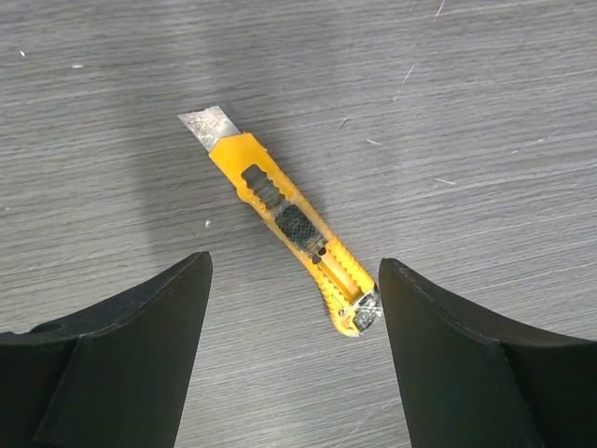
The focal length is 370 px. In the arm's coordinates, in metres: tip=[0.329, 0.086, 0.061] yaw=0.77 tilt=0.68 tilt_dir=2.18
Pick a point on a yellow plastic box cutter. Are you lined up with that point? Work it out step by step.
Yellow plastic box cutter: pixel (284, 224)
Going straight down, the gripper lands at: (284, 243)
Gap right in the image ≈ 0.000 m
Gap up in the image ≈ 0.010 m
Image right, in the arm's axes = (cos(yaw), sin(yaw)) = (cos(0.77), sin(0.77)) = (0.718, 0.696)
Image up, in the arm's axes = (-sin(yaw), cos(yaw)) = (-0.696, 0.718)
Move = gap right × image right + gap up × image up = 0.000 × (0.718, 0.696) + 0.010 × (-0.696, 0.718) = (-0.007, 0.007) m
Target = tip + move = (0.329, 0.086) + (-0.007, 0.007) = (0.322, 0.093) m
Distance to move = √((-0.007)² + 0.007²) = 0.010 m
Lined up (within 0.02 m)? 0.010 < 0.02, so yes
